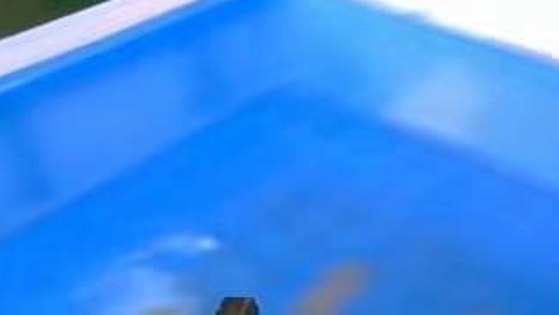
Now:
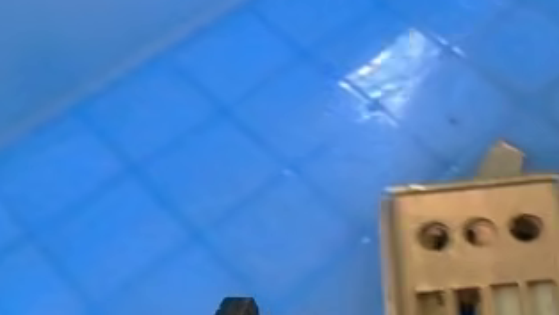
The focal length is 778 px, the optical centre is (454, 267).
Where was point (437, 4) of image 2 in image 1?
[140, 241]
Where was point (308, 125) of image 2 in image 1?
out of view
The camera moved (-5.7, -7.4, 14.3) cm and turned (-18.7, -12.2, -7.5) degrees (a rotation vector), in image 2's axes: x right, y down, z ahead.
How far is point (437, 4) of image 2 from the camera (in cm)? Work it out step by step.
Same point in image 1: (140, 241)
Lens distortion: small
Without the rotation = (140, 241) rotated by (18.7, 12.2, 7.5) degrees = (328, -48)
Disparity in x = 328 - 437 = -109 px
Pixels from centre = 328 - 454 = -126 px
Depth = (focal length * move right - pixels from centre * move ahead) / disparity = (778 * (-5.7) - (-126) * 14.3) / (-109) = (-4434.6 - (-1801.8)) / (-109) = -2632.8 / (-109) = 24.2 cm
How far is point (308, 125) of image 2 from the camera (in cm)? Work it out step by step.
Same point in image 1: out of view, so can't triangulate
Depth: about 21.8 cm
